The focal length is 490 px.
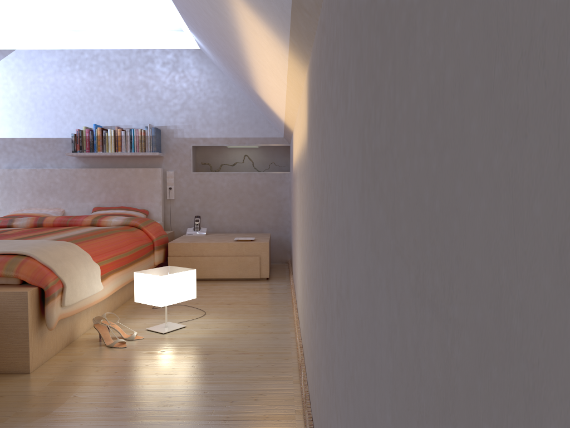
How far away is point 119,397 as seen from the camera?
189 centimetres

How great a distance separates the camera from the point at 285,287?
154 inches

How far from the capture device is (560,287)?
18cm

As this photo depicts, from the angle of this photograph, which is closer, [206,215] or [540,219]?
[540,219]

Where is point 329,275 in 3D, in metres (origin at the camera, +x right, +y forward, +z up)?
(0.09, 1.03, -0.13)

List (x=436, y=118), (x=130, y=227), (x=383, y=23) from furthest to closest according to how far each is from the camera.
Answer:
(x=130, y=227)
(x=383, y=23)
(x=436, y=118)

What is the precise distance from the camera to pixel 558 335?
18cm

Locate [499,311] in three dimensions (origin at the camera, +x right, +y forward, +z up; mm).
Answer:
(100, 230, -46)

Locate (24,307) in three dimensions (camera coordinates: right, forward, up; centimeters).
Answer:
(-112, 212, -40)

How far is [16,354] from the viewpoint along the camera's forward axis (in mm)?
2126

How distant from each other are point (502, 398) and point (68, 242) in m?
2.83

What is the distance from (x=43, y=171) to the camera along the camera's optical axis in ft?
16.4

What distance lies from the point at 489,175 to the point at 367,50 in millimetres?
378

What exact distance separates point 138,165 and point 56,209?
0.93 m

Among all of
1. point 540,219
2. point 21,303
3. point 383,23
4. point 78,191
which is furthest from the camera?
point 78,191

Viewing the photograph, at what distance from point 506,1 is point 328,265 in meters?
0.87

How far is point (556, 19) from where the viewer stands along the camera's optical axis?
181 mm

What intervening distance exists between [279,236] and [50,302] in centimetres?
311

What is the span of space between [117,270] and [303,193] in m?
1.51

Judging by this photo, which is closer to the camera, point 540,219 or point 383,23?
point 540,219

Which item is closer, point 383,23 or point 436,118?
point 436,118

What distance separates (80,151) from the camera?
4886mm

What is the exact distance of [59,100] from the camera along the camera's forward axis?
5055 mm
